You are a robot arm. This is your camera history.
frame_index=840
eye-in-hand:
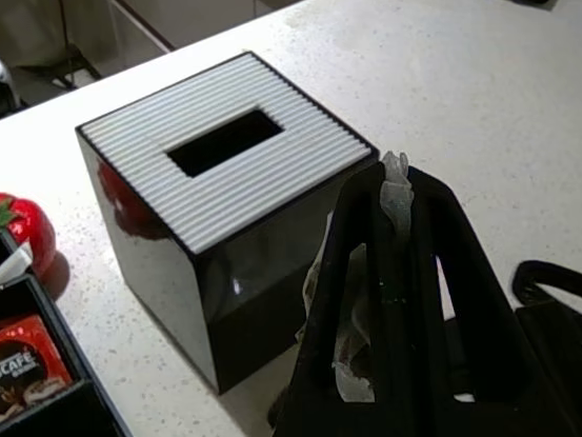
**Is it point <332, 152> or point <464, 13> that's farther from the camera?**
Point <464, 13>.

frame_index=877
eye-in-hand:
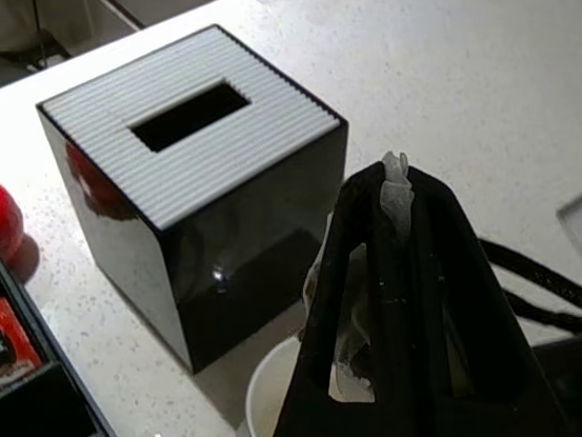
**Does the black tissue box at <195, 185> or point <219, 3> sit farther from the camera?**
Point <219, 3>.

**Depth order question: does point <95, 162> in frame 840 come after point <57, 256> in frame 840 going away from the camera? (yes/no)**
No.

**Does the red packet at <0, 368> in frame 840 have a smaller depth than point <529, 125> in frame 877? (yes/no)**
Yes.

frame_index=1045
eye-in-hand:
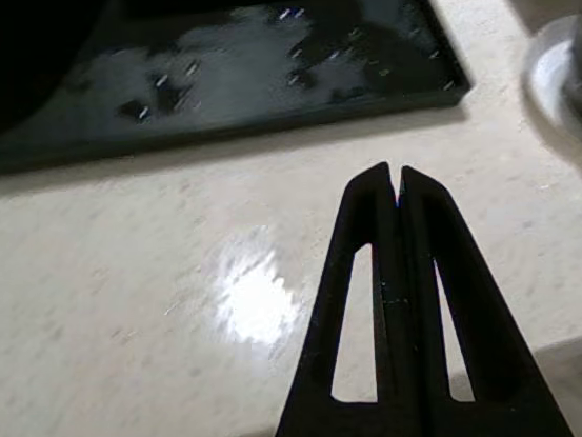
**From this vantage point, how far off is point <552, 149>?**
About 14.6 inches.

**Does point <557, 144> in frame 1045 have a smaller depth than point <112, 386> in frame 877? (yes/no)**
Yes.

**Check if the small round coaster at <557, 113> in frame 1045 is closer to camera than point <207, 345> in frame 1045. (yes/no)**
No.

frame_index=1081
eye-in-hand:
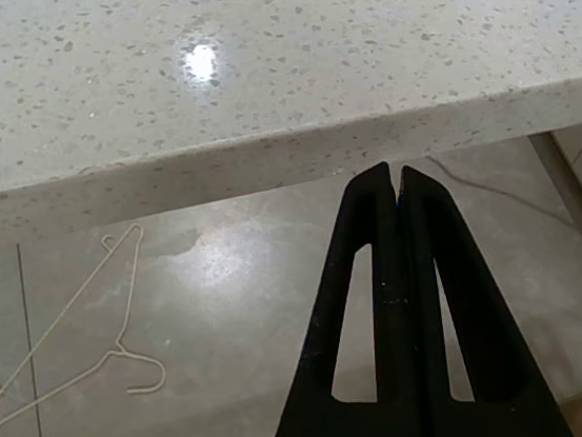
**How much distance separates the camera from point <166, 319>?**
About 47.0 inches.

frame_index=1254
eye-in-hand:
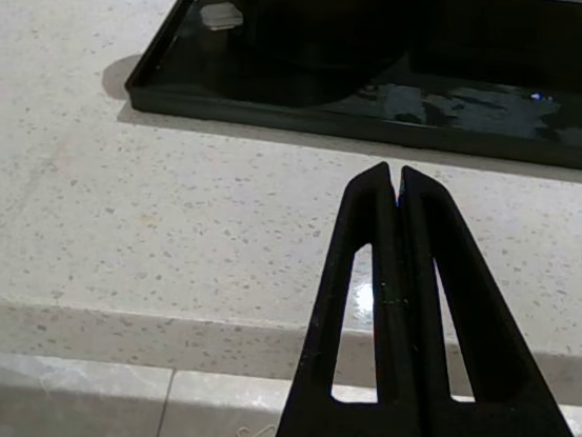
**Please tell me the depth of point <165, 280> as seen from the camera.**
About 12.6 inches.

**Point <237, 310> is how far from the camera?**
About 12.2 inches.

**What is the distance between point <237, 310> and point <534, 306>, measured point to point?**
About 5.6 inches.

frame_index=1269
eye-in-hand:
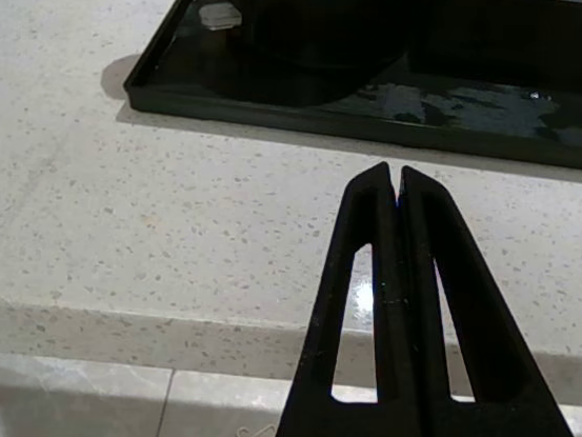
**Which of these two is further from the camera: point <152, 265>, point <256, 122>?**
Point <256, 122>.

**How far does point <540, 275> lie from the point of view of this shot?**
About 13.5 inches.

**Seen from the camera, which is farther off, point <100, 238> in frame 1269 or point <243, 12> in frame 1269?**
Point <243, 12> in frame 1269.

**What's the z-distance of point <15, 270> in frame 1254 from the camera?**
About 12.6 inches.

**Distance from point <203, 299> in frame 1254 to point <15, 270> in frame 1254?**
About 3.4 inches.

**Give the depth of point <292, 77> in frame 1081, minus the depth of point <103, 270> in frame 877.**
-9.1 inches.

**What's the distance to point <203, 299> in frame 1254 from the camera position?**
About 12.4 inches.

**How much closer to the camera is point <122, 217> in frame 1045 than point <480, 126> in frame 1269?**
3.9 inches.

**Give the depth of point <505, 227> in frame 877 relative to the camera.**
About 21.5 inches.

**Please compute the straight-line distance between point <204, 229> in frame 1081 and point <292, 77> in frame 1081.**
About 39.2 inches.

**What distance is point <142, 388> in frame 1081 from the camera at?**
About 45.0 inches.

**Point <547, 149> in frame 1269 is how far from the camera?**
About 16.2 inches.

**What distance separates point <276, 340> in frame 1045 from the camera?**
About 12.2 inches.

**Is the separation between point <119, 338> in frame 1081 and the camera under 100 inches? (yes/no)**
Yes.

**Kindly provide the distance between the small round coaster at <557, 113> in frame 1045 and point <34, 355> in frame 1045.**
About 11.6 inches.

